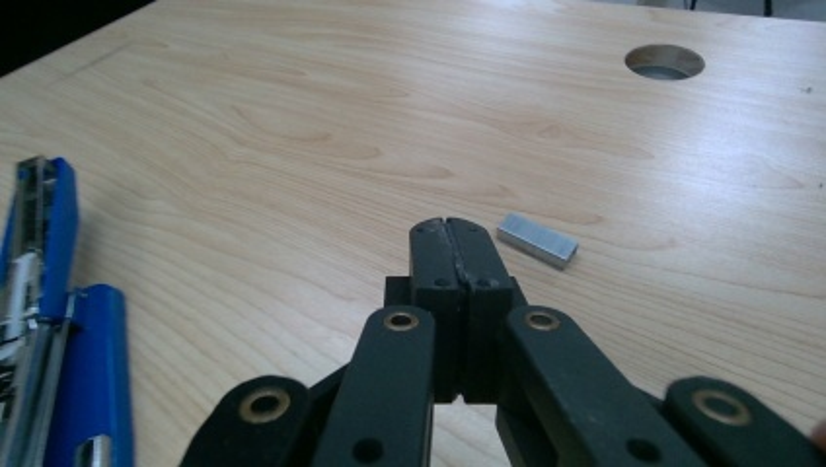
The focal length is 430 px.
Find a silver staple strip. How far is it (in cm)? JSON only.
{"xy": [534, 238], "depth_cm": 19.8}
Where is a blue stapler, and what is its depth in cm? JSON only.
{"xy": [65, 370], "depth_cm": 17.7}
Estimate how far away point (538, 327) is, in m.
0.071
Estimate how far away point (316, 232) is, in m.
0.229
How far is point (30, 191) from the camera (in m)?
0.219
